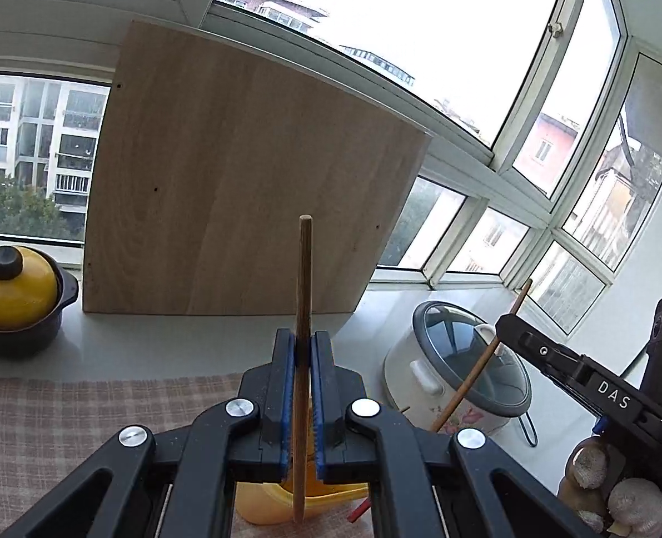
Does the camera see point [441, 230] at a greater distance than point [125, 403]?
Answer:
Yes
Does the camera see point [341, 39] at a greater distance than point [577, 268]?
Answer:
No
Does the camera see point [114, 331] at a greater distance than point [228, 448]?
Answer:
Yes
How much distance separates the camera from point [555, 235], in mm? Reply in plain English.
Answer:
Judging by eye, point [555, 235] is 1399 mm from the camera.
What's the straight distance from point [441, 230] over to point [555, 235], in mm? Reply in plain English.
Answer:
Point [441, 230] and point [555, 235] sit about 826 mm from each other.
What is the true 3D distance from point [125, 403] to point [577, 268], in mm? Reply in plain English.
Answer:
Between point [125, 403] and point [577, 268], the distance is 1755 mm.
